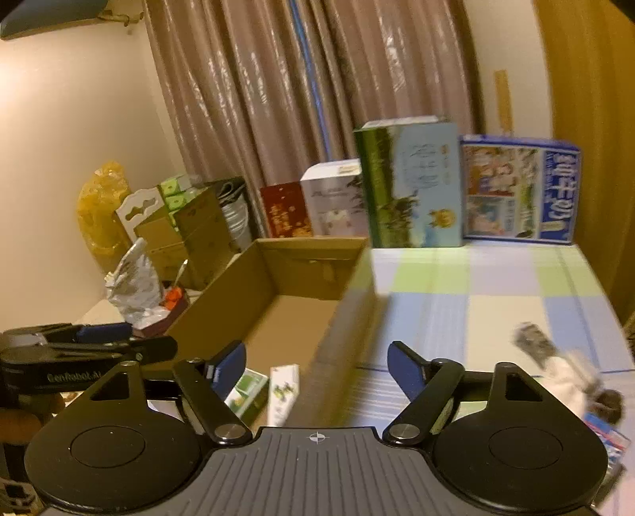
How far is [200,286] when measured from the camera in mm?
1275

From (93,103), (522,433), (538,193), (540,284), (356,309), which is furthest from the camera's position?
(93,103)

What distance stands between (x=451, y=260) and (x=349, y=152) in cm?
107.6

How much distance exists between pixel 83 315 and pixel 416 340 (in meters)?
1.728

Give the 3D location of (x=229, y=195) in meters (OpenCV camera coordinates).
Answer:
(-0.473, -0.431, 1.524)

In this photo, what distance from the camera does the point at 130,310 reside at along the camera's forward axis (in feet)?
3.430

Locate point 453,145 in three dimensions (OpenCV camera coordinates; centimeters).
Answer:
(25.6, -24.3, 48.1)

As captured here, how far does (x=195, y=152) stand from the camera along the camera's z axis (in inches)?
70.06

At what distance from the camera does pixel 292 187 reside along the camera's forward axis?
65.8cm

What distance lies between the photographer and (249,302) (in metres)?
0.524

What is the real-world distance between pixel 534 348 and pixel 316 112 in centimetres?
142.8

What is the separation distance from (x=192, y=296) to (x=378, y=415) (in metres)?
1.075

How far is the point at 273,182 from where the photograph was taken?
1.686m

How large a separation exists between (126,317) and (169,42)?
1.714 meters

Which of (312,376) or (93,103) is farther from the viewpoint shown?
(93,103)

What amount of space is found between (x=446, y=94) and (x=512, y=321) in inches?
48.99

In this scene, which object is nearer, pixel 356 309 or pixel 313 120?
pixel 356 309

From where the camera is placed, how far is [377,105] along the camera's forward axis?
129.0cm

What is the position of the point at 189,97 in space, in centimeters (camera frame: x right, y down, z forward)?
(-83.2, -114.7, 154.9)

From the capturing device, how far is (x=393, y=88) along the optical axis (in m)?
1.183

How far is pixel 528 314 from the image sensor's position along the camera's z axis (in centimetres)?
39.9

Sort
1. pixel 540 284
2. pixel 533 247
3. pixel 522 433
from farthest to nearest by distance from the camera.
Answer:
pixel 533 247, pixel 540 284, pixel 522 433

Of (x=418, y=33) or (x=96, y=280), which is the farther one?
(x=96, y=280)
